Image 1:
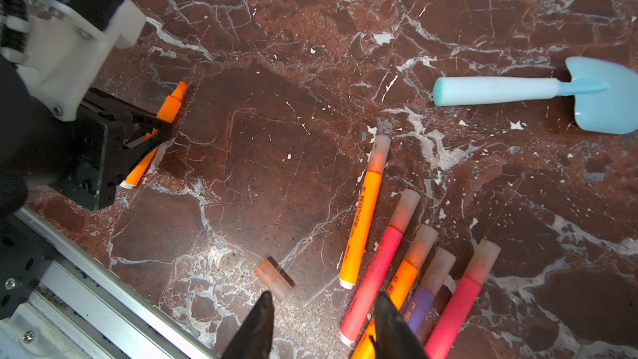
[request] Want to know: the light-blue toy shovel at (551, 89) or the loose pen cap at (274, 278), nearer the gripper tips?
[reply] The loose pen cap
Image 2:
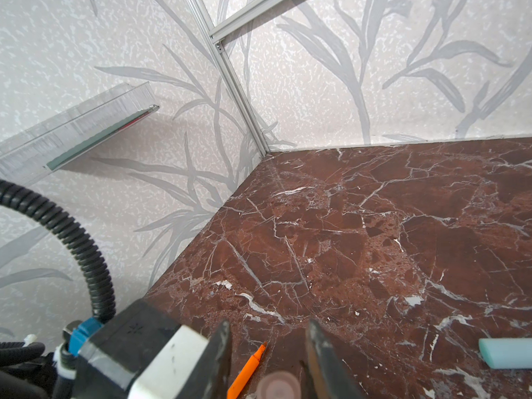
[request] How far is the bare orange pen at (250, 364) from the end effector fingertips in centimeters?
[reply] 31.0 cm
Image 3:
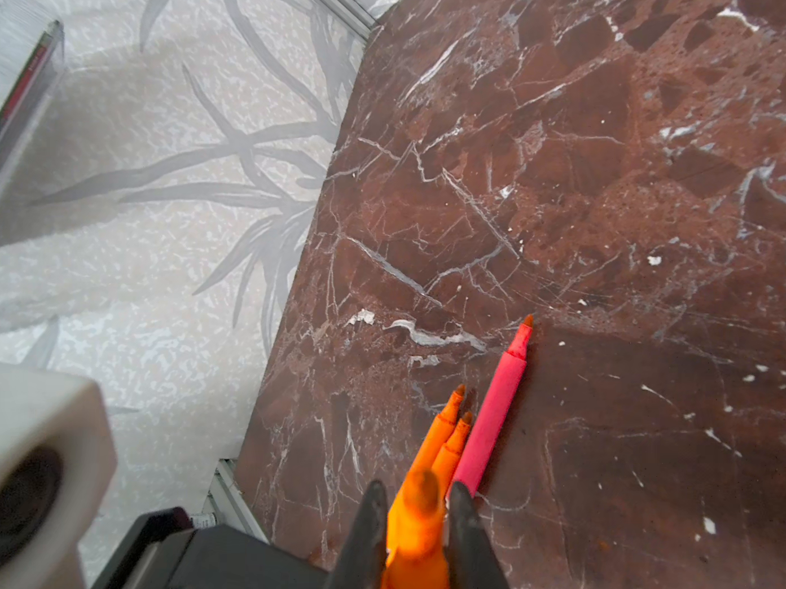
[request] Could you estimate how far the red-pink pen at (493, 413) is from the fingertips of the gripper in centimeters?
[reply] 15.0 cm
